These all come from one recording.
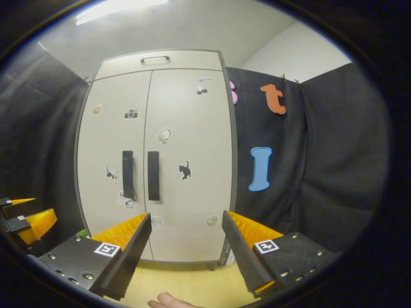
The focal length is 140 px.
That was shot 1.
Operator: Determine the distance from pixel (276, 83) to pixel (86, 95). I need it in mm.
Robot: 1276 millimetres
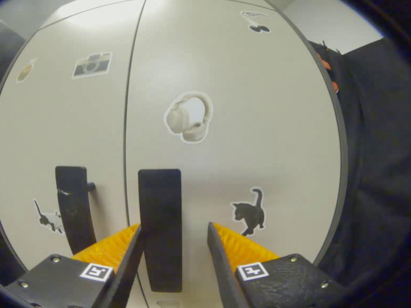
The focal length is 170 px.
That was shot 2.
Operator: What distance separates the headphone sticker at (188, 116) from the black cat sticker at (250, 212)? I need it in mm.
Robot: 124 millimetres
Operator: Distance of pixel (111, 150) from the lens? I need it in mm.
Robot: 146 millimetres
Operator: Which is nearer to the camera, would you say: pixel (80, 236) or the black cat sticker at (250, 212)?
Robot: pixel (80, 236)
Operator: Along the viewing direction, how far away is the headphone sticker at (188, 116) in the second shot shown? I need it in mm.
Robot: 155 millimetres
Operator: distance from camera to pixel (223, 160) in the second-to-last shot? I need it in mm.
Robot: 410 millimetres
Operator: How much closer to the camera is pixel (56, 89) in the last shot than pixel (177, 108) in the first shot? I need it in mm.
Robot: 267 millimetres
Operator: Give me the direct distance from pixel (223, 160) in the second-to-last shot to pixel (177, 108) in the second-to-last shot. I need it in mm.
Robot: 231 millimetres
